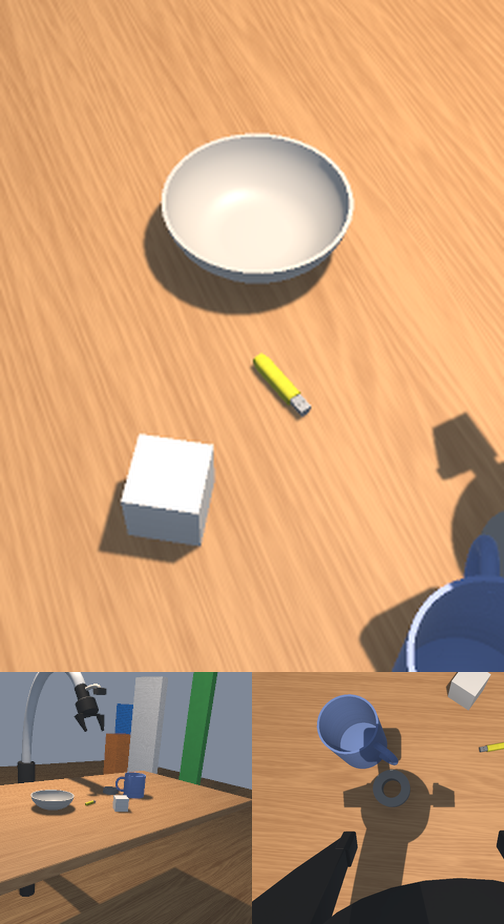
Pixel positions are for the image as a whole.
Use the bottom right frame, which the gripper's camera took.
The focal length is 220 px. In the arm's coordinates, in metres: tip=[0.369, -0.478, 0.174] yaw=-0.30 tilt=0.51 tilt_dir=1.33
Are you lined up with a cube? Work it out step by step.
Cube: pixel (467, 687)
Spot straight below the gripper: (421, 826)
Gap right in the image ≈ 0.075 m
Gap up in the image ≈ 0.218 m
Image right, in the arm's axes = (cos(yaw), sin(yaw)) = (cos(-0.30), sin(-0.30)) = (0.955, -0.296)
Image up, in the arm's axes = (-sin(yaw), cos(yaw)) = (0.296, 0.955)
Move = gap right × image right + gap up × image up = 0.075 × (0.955, -0.296) + 0.218 × (0.296, 0.955) = (0.136, 0.186) m
New position = tip + move = (0.369, -0.478) + (0.136, 0.186) = (0.505, -0.292) m
Length of the move = √(0.136² + 0.186²) = 0.230 m
Lined up (within 0.02 m)? 0.230 ≥ 0.02, so no
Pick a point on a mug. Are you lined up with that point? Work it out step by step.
Mug: pixel (354, 732)
Spot straight below the gripper: (421, 826)
Gap right in the image ≈ -0.116 m
Gap up in the image ≈ 0.165 m
Image right, in the arm's axes = (cos(yaw), sin(yaw)) = (cos(-0.30), sin(-0.30)) = (0.955, -0.296)
Image up, in the arm's axes = (-sin(yaw), cos(yaw)) = (0.296, 0.955)
Move = gap right × image right + gap up × image up = -0.116 × (0.955, -0.296) + 0.165 × (0.296, 0.955) = (-0.062, 0.192) m
New position = tip + move = (0.369, -0.478) + (-0.062, 0.192) = (0.307, -0.286) m
Length of the move = √((-0.062)² + 0.192²) = 0.202 m
Lined up (within 0.02 m)? 0.202 ≥ 0.02, so no
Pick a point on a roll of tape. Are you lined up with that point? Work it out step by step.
Roll of tape: pixel (384, 780)
Spot straight below the gripper: (421, 826)
Gap right in the image ≈ -0.061 m
Gap up in the image ≈ 0.075 m
Image right, in the arm's axes = (cos(yaw), sin(yaw)) = (cos(-0.30), sin(-0.30)) = (0.955, -0.296)
Image up, in the arm's axes = (-sin(yaw), cos(yaw)) = (0.296, 0.955)
Move = gap right × image right + gap up × image up = -0.061 × (0.955, -0.296) + 0.075 × (0.296, 0.955) = (-0.036, 0.090) m
New position = tip + move = (0.369, -0.478) + (-0.036, 0.090) = (0.333, -0.388) m
Length of the move = √((-0.036)² + 0.090²) = 0.097 m
Lined up (within 0.02 m)? 0.097 ≥ 0.02, so no
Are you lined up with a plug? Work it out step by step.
Plug: pixel (496, 747)
Spot straight below the gripper: (421, 826)
Gap right in the image ≈ 0.126 m
Gap up in the image ≈ 0.131 m
Image right, in the arm's axes = (cos(yaw), sin(yaw)) = (cos(-0.30), sin(-0.30)) = (0.955, -0.296)
Image up, in the arm's axes = (-sin(yaw), cos(yaw)) = (0.296, 0.955)
Move = gap right × image right + gap up × image up = 0.126 × (0.955, -0.296) + 0.131 × (0.296, 0.955) = (0.159, 0.088) m
New position = tip + move = (0.369, -0.478) + (0.159, 0.088) = (0.528, -0.390) m
Length of the move = √(0.159² + 0.088²) = 0.182 m
Lined up (within 0.02 m)? 0.182 ≥ 0.02, so no
